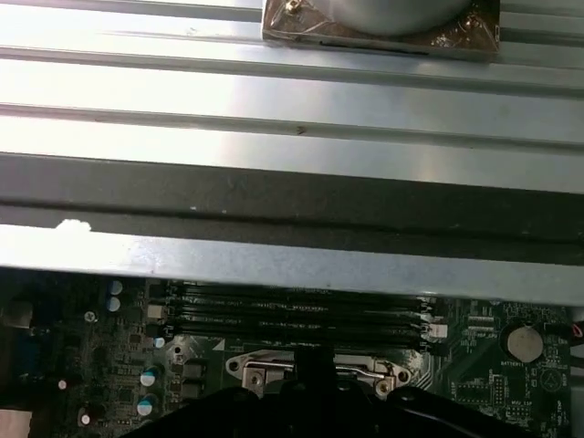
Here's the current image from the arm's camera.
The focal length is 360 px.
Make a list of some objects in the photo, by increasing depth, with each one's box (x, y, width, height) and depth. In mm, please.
1. green motherboard: [5, 275, 565, 163], 203 mm
2. brown box with white dome: [263, 0, 237, 61], 240 mm

